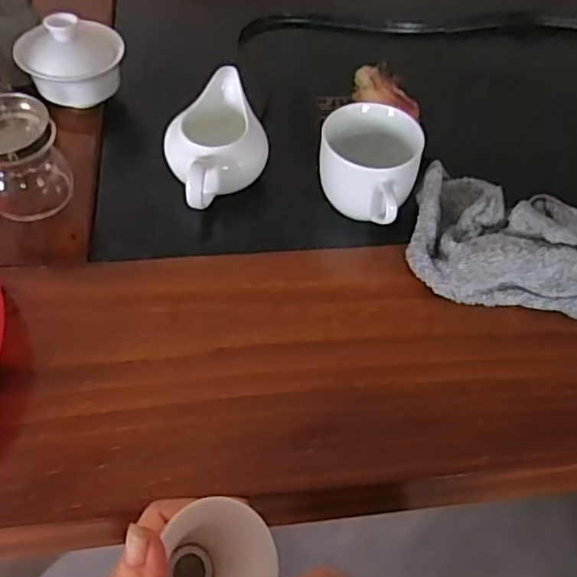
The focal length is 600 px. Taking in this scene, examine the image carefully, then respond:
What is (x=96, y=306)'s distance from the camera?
0.428 meters

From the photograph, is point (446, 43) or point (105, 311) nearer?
point (105, 311)

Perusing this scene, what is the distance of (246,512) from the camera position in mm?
300

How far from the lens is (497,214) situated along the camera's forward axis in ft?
1.432

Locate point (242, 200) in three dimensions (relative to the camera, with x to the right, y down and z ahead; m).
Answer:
(-0.036, -0.069, 0.503)

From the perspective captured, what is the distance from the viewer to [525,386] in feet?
1.261

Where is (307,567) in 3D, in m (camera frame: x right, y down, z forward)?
(0.033, 0.484, 0.993)

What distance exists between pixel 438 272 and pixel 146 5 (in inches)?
18.52

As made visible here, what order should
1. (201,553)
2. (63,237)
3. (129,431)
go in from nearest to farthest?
(201,553), (129,431), (63,237)

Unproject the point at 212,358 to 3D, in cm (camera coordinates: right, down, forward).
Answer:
(-5.0, 4.9, 40.5)

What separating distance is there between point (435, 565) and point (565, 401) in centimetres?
66.6

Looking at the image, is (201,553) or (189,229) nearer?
(201,553)

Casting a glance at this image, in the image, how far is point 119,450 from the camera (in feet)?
1.199

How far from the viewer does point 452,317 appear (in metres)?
0.420

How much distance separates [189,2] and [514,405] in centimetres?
55.9

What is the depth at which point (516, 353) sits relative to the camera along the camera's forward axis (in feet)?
1.311

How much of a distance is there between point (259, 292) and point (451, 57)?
37.4cm

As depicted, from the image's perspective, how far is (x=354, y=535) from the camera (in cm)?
97.6

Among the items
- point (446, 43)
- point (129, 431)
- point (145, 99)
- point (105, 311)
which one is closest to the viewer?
point (129, 431)

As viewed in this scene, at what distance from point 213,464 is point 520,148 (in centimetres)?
38.6

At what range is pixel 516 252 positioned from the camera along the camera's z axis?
0.407 metres

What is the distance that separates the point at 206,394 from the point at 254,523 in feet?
0.356

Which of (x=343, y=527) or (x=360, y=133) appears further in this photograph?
(x=343, y=527)
